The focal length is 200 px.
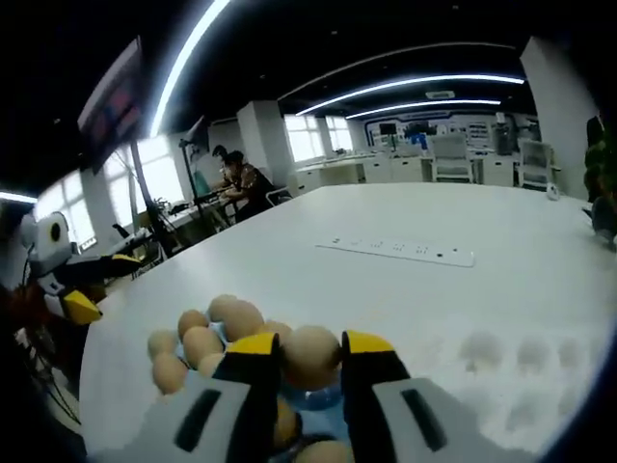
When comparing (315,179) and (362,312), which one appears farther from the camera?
(315,179)

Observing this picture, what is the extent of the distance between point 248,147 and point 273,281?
4.403 metres

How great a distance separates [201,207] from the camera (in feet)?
5.571

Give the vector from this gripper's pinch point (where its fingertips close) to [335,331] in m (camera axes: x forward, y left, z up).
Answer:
(0.065, -0.014, -0.040)

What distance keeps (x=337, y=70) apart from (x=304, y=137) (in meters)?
2.606

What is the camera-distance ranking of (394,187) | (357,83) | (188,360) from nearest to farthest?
1. (188,360)
2. (394,187)
3. (357,83)

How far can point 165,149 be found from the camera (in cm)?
311.6

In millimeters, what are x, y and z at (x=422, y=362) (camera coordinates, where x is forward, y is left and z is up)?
(129, -95, -105)

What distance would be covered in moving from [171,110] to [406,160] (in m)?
3.976

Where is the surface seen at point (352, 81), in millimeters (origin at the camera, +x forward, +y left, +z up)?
(3439, -916, 3500)

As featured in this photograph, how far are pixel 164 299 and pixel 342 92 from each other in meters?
5.353

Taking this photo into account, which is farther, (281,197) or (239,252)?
(281,197)

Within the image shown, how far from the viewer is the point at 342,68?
2.764 metres

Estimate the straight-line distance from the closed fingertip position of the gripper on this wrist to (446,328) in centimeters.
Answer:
12.7

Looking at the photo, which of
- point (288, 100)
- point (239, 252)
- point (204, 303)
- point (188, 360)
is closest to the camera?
point (188, 360)

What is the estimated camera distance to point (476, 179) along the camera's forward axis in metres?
1.681

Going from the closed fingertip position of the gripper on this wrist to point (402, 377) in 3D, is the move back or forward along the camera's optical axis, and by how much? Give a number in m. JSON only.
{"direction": "back", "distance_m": 0.072}

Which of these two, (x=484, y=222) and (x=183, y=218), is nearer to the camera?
(x=484, y=222)

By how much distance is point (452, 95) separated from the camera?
343.3cm

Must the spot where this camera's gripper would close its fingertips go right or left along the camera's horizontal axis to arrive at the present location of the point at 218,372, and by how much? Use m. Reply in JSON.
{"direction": "left", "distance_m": 0.046}

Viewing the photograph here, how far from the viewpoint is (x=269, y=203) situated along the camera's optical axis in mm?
2187

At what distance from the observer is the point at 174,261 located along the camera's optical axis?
508mm

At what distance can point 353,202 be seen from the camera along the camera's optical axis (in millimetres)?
662

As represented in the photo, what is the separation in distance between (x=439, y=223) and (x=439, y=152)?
1.994 metres

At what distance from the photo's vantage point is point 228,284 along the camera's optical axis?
333mm

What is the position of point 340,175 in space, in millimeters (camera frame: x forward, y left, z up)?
(3267, -498, 1071)

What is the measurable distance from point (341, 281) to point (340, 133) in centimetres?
672.3
